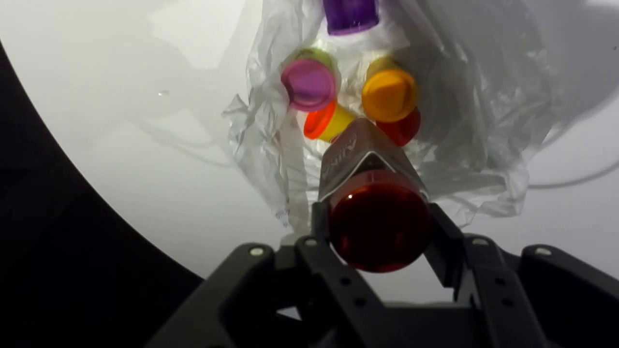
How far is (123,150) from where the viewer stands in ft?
1.524

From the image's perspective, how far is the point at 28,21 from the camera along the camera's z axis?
1.210 ft

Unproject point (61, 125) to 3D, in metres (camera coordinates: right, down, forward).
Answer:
(-0.316, -0.064, 0.450)

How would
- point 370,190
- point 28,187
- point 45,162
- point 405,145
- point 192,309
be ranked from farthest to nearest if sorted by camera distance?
point 45,162 → point 28,187 → point 405,145 → point 370,190 → point 192,309

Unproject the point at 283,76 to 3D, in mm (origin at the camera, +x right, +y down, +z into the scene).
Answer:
(-25, -89, 319)

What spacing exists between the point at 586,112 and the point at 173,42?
0.433 meters

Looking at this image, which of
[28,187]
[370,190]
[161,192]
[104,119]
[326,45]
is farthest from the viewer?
[28,187]

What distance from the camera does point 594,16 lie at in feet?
1.028

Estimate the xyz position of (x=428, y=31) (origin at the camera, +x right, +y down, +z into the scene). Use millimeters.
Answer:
(109, -136, 332)

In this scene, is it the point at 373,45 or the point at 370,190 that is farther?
the point at 373,45

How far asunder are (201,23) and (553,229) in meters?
0.499

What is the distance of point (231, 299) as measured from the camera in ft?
0.310

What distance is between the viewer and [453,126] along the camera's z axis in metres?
0.385

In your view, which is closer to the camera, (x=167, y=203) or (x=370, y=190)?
(x=370, y=190)

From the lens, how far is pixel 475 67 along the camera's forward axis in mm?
347

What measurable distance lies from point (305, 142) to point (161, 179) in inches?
8.65

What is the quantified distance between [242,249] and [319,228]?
3.2 cm

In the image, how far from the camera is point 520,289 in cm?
9.3

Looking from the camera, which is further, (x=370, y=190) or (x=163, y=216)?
(x=163, y=216)

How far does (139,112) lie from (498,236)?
496 mm

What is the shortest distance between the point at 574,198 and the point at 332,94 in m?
0.339

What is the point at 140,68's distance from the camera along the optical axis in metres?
0.390

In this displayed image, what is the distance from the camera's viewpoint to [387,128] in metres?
0.354
